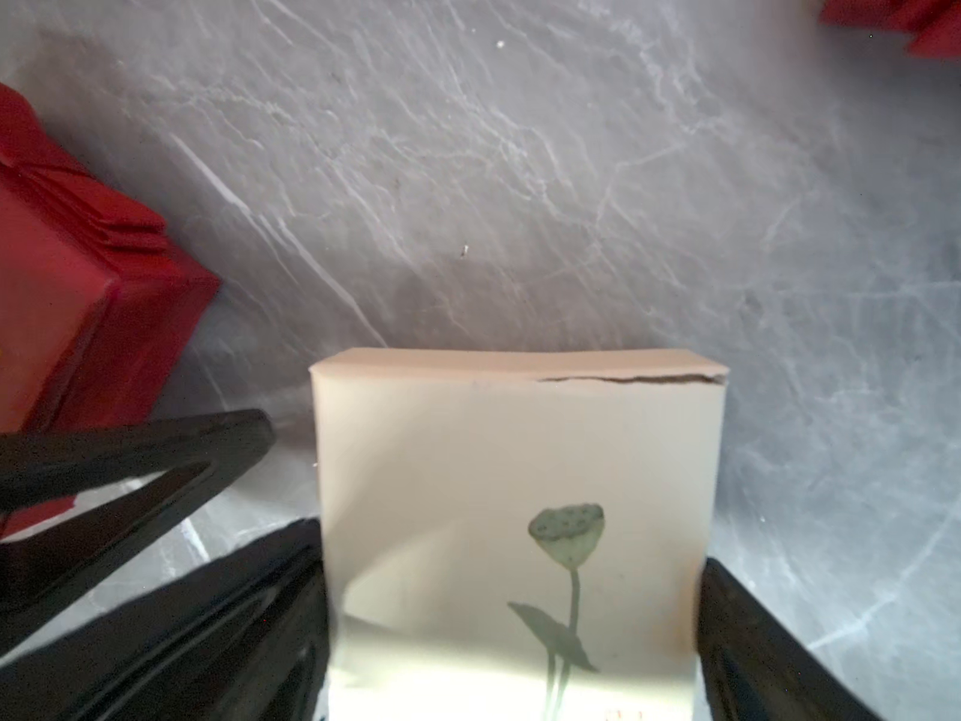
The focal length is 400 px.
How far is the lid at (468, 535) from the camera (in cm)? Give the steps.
Actual size ≈ 8.4 cm
Opposite edges: (322, 535), (708, 535)
Apparent size = 708 - 322 = 386 px
Depth = focal length × actual size / apparent size = 400 × 8.4 / 386 = 8.7 cm
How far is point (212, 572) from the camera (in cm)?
7.2
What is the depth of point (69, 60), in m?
0.124
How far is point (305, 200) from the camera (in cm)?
12.3
